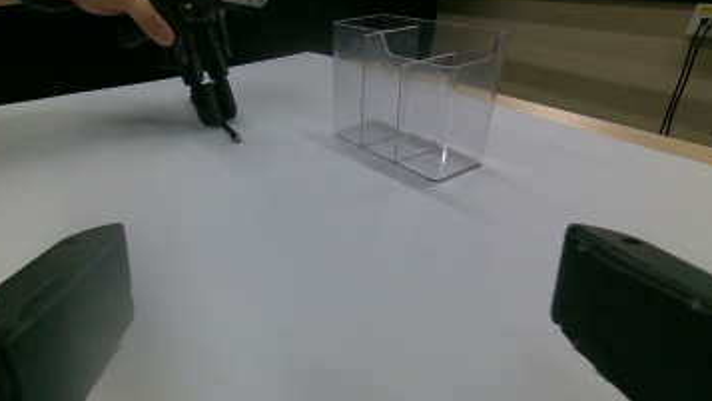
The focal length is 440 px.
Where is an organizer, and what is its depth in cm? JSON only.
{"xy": [417, 66], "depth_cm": 29.7}
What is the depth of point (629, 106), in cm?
126.2
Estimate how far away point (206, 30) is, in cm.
41.8
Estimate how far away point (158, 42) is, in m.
0.389
